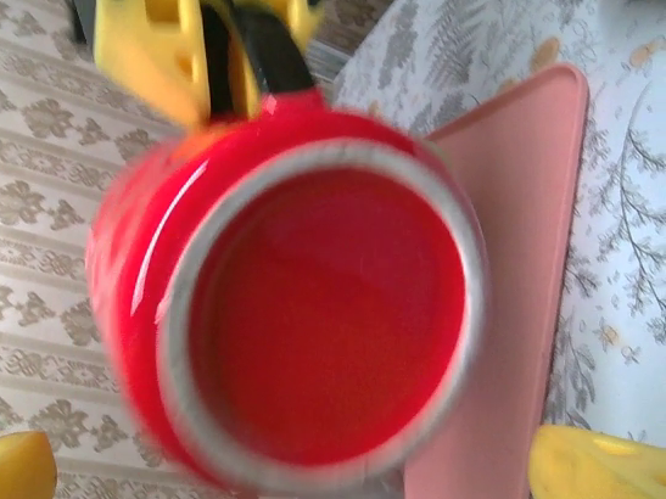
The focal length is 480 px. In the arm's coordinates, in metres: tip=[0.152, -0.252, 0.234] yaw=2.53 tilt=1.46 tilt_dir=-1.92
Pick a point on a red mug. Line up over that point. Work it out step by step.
Red mug: pixel (289, 265)
Spot straight below the gripper: (289, 451)
Error right in the picture ≈ 0.029 m
Error up in the picture ≈ 0.020 m
Picture right, in the arm's axes = (cos(yaw), sin(yaw)) = (cos(2.53), sin(2.53)) = (-0.819, 0.574)
Picture up, in the arm's axes = (-sin(yaw), cos(yaw)) = (-0.574, -0.819)
Move = error right · picture right + error up · picture up = 0.029 · (-0.819, 0.574) + 0.020 · (-0.574, -0.819) = (-0.035, 0.000) m
New position = tip + move = (0.152, -0.252) + (-0.035, 0.000) = (0.117, -0.252) m
Distance to move = √((-0.035)² + 0.000²) = 0.035 m
Lined up before the move (within 0.02 m)? 0.035 ≥ 0.02, so no
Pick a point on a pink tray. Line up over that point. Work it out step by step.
Pink tray: pixel (513, 150)
Spot straight below the gripper: (289, 451)
Error right in the picture ≈ -0.008 m (as if seen from straight overhead; perspective puts the point's pixel right of the landing spot)
Error up in the picture ≈ 0.296 m
Picture right, in the arm's axes = (cos(yaw), sin(yaw)) = (cos(2.53), sin(2.53)) = (-0.819, 0.574)
Picture up, in the arm's axes = (-sin(yaw), cos(yaw)) = (-0.574, -0.819)
Move = error right · picture right + error up · picture up = -0.008 · (-0.819, 0.574) + 0.296 · (-0.574, -0.819) = (-0.163, -0.247) m
New position = tip + move = (0.152, -0.252) + (-0.163, -0.247) = (-0.011, -0.499) m
Distance to move = √((-0.163)² + (-0.247)²) = 0.296 m
Lined up before the move (within 0.02 m)? 0.296 ≥ 0.02, so no
